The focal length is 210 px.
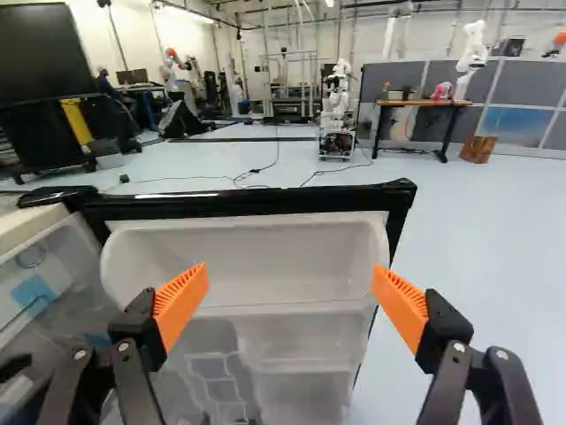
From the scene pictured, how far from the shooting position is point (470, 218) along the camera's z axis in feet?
5.598

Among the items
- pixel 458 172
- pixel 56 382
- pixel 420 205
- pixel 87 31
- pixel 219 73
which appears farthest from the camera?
pixel 219 73

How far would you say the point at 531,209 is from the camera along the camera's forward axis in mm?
1792

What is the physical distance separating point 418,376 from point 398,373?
74 millimetres

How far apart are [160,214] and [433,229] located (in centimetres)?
181.5

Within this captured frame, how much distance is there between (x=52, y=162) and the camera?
2.722 meters

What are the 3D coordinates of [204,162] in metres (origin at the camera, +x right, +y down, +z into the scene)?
(-1.324, -0.913, 3.212)

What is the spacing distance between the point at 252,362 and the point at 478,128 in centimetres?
407.9

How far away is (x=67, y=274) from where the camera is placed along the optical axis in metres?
0.362

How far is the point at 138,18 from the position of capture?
5159 millimetres

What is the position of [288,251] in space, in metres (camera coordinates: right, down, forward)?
(-0.004, 0.044, 0.311)

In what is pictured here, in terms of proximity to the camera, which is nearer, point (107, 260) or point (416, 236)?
point (107, 260)

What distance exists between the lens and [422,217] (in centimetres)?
174.6

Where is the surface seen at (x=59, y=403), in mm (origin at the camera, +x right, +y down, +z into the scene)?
(-90, 70, 76)

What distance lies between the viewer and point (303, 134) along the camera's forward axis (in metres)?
4.706

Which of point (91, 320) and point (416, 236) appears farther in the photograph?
point (416, 236)

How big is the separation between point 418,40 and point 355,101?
16.186 ft

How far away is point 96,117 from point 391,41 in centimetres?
481.5

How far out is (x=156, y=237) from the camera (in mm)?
306

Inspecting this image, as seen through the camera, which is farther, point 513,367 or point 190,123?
point 190,123

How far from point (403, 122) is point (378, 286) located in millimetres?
3749

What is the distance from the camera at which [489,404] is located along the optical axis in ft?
0.307

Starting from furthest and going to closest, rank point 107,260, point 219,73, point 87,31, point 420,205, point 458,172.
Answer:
point 219,73 → point 87,31 → point 458,172 → point 420,205 → point 107,260
